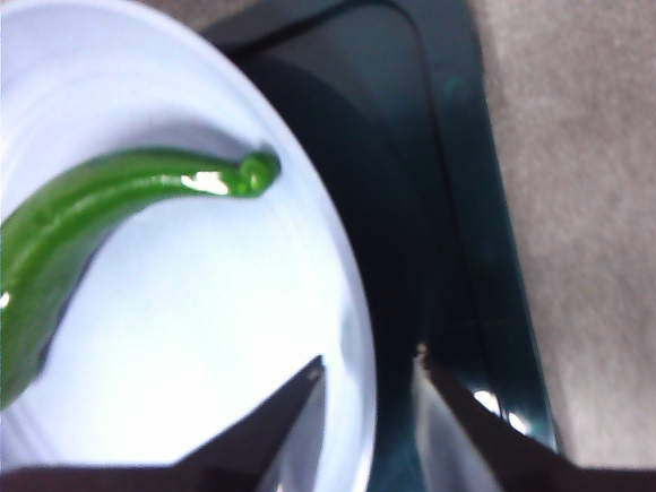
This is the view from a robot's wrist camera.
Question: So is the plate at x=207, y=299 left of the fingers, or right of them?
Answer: left

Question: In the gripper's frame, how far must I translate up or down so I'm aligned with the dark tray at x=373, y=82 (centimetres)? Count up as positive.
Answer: 7

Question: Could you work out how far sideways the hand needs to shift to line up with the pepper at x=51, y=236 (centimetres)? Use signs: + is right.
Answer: -9

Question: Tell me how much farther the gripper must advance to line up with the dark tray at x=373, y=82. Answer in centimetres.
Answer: 4

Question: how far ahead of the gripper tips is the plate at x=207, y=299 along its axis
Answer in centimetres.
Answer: 4

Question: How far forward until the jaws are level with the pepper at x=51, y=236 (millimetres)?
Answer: 39

